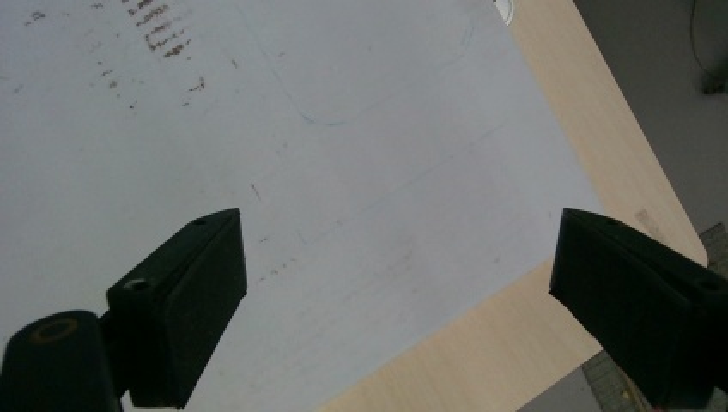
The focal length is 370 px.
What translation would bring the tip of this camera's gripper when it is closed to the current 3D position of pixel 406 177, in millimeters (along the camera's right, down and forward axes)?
(28, -31, 211)

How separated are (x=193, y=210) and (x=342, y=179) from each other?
12.4cm

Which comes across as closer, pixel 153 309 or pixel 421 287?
pixel 153 309

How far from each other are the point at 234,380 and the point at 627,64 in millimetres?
1345

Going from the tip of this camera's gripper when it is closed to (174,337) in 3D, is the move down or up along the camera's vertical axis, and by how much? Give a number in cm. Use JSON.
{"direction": "down", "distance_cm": 1.7}

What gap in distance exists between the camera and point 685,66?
113.8cm

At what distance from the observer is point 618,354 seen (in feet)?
0.245

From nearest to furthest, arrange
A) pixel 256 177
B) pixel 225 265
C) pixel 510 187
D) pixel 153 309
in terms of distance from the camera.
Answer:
pixel 153 309 → pixel 225 265 → pixel 256 177 → pixel 510 187

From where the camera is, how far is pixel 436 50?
328 millimetres

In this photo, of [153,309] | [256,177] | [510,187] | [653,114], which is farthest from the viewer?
[653,114]

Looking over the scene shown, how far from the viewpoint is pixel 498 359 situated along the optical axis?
342 millimetres

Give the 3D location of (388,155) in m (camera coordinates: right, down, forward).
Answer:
(0.022, -0.043, 0.322)

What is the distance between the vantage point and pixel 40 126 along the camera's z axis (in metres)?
0.289

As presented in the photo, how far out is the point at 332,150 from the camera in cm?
31.6

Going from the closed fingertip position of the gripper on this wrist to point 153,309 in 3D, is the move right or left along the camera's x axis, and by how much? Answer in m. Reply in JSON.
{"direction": "left", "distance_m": 0.044}

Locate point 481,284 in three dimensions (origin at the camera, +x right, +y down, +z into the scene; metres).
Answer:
(0.105, 0.070, 0.331)

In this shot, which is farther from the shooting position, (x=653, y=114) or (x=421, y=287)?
(x=653, y=114)

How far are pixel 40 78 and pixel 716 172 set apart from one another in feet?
5.223

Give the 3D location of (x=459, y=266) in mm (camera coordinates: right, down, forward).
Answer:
(84, 54, 329)

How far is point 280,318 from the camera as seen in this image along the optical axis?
310 mm

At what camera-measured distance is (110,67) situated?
0.970ft

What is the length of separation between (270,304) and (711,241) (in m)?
1.418

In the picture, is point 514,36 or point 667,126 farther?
point 667,126

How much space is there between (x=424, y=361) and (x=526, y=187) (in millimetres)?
181

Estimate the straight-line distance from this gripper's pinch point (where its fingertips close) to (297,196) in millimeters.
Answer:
210

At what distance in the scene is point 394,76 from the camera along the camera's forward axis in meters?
0.323

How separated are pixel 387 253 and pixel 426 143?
0.102 metres
